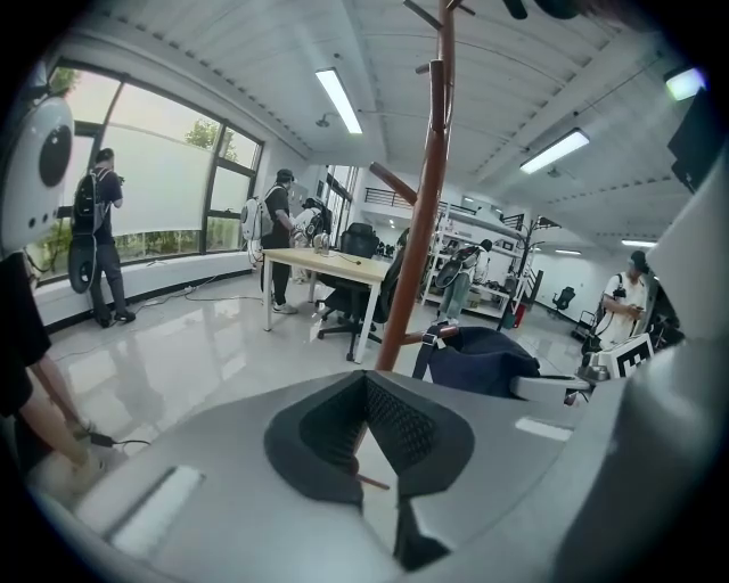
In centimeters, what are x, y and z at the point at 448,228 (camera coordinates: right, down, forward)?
(156.7, -109.1, 284.1)

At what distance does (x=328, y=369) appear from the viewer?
119.5 cm

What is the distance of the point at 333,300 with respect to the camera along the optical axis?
1.392 meters

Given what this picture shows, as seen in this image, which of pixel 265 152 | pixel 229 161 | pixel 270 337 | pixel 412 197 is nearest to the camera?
pixel 412 197

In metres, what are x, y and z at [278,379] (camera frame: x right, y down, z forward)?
(-0.547, 0.604, 0.999)

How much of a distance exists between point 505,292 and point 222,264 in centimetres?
513.4

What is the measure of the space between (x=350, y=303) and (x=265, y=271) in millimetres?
740

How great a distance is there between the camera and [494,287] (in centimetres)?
304.5

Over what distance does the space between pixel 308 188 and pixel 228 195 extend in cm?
205.5

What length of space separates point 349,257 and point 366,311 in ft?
2.375

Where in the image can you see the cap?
[484, 362]

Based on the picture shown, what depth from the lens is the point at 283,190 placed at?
1517mm

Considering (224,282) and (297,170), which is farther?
(297,170)

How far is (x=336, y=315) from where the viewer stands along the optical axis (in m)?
2.023

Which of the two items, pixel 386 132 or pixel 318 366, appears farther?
pixel 386 132

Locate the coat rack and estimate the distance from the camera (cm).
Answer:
(424,228), 21.4 cm

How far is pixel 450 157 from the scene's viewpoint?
2.516 metres

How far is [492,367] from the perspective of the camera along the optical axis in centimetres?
18.0

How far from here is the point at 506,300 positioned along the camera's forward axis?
312.7 cm
